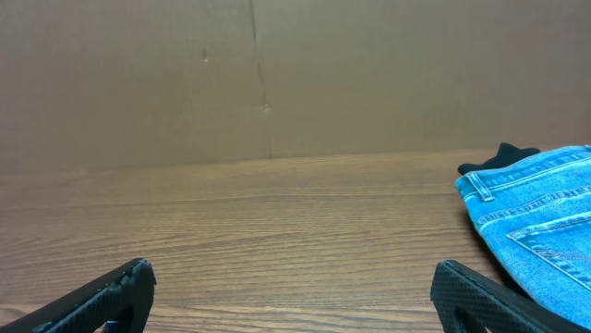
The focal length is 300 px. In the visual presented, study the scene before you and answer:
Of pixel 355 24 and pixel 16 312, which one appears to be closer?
pixel 16 312

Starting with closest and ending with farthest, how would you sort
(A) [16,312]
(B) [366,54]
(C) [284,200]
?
(A) [16,312]
(C) [284,200]
(B) [366,54]

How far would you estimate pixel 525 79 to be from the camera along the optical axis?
53.6 centimetres

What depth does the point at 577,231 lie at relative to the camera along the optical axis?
30.7cm

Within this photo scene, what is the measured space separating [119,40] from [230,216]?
40.0 centimetres

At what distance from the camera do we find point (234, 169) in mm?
612

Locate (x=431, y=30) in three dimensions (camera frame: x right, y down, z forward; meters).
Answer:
(0.240, -0.233, 0.514)

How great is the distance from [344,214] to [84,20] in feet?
1.905

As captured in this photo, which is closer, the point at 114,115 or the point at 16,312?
the point at 16,312

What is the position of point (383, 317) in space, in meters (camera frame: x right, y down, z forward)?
(0.086, 0.143, 0.280)

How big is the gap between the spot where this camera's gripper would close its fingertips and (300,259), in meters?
0.278

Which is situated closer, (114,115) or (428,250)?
(428,250)

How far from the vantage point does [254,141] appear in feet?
2.067

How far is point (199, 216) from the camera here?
467 millimetres

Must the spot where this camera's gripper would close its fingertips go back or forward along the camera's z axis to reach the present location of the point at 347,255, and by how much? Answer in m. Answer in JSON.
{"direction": "forward", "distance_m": 0.264}

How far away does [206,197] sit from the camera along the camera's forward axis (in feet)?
1.706

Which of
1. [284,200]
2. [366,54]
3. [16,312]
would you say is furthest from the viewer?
[366,54]

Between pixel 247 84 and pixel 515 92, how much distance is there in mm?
499

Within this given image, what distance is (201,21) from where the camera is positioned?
1.746 feet

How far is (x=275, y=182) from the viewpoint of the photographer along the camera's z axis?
0.545m

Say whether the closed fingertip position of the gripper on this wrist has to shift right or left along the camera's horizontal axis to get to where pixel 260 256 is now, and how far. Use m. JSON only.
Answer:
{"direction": "left", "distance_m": 0.040}

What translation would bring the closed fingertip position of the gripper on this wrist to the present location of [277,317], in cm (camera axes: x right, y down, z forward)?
(-1.5, 11.4, 19.7)

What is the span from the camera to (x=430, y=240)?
367 millimetres

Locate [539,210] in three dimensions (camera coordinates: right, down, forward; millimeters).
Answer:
(271, 49, 325)

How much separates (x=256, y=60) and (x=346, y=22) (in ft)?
0.572

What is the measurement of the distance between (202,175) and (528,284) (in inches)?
20.71

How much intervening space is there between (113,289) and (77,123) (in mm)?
718
